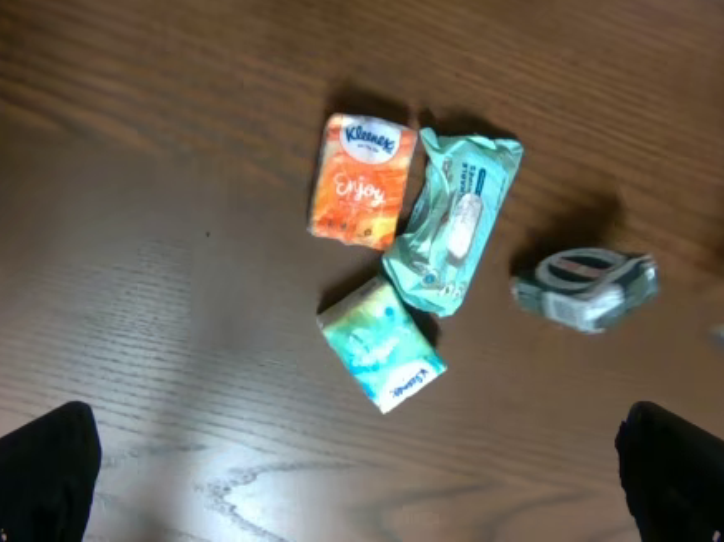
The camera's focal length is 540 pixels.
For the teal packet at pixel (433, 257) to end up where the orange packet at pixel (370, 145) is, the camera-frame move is 3.9 centimetres to the left, 6.6 centimetres up and 1.5 centimetres back.
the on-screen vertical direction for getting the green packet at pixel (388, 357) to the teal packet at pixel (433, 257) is up
